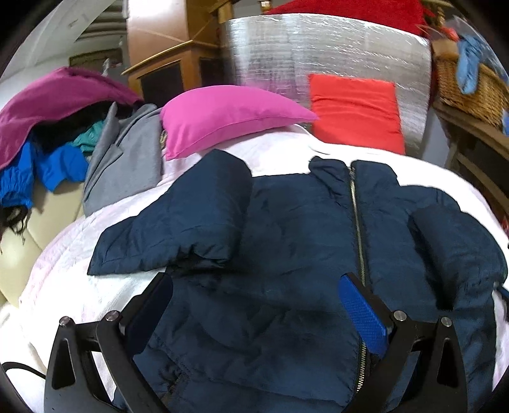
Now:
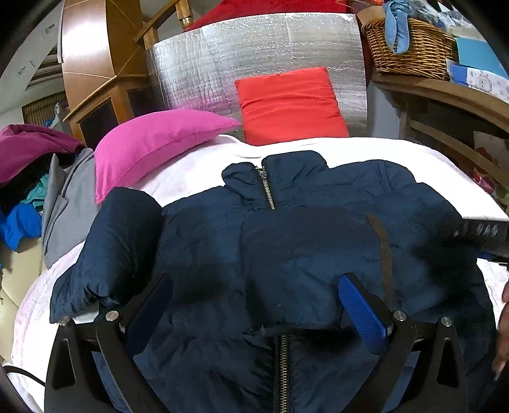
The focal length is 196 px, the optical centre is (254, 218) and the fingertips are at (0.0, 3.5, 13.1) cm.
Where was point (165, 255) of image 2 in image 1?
[252, 227]
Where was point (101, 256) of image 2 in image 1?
[215, 216]
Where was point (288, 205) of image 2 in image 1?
[368, 207]
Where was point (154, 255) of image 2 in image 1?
[243, 225]
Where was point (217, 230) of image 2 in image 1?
[306, 214]
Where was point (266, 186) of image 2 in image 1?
[352, 186]
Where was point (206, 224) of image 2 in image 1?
[296, 206]
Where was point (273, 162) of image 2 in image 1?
[360, 166]
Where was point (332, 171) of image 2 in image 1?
[403, 188]
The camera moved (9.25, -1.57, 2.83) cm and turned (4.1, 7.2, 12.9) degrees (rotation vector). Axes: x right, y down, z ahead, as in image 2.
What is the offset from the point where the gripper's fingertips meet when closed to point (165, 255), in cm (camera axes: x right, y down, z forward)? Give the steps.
Same point in image 1: (252, 227)
Lens distortion: too large to triangulate
Estimated depth ≈ 25.0 cm
Right of the camera ≈ -12.3 cm
Down from the camera ≈ 5.1 cm
Offset = (right, down, depth) − fingertips = (-12.3, 5.1, 25.0) − (0.0, 3.5, 13.1) = (-12.3, 1.6, 11.9) cm
Between the fingers? no
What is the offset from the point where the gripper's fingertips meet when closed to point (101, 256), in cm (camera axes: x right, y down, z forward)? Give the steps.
Same point in image 1: (215, 216)
Lens distortion: too large to triangulate
Estimated depth ≈ 14.6 cm
Right of the camera ≈ -14.9 cm
Down from the camera ≈ 3.7 cm
Offset = (right, down, depth) − fingertips = (-14.9, 3.7, 14.6) − (0.0, 3.5, 13.1) = (-14.9, 0.2, 1.5) cm
Between the fingers? no
